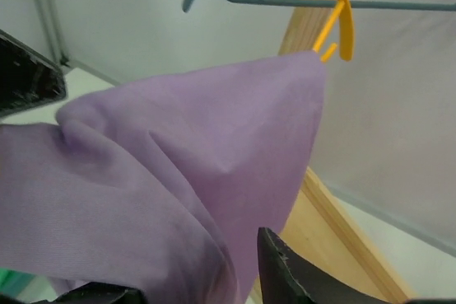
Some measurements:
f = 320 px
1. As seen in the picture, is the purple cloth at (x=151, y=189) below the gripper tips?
no
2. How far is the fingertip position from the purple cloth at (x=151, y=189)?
4.5 cm
